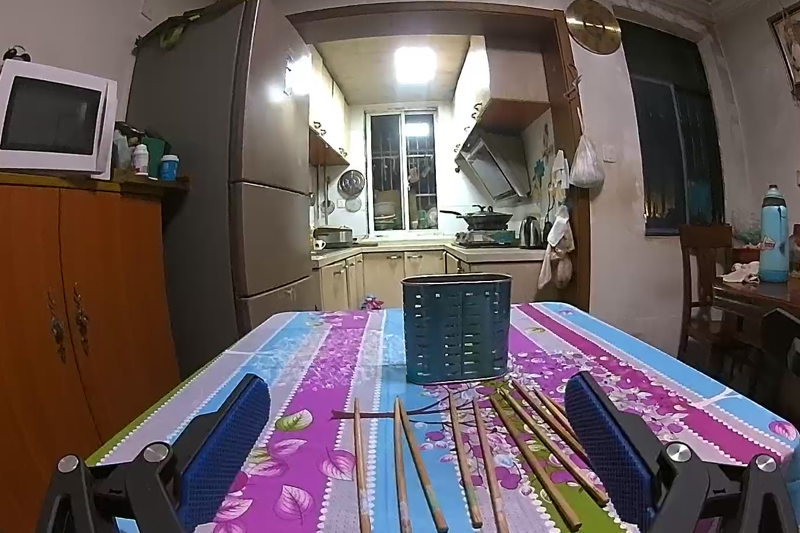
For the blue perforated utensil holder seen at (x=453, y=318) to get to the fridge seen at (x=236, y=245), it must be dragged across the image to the left.
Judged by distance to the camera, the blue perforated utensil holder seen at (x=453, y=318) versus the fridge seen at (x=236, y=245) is closer.
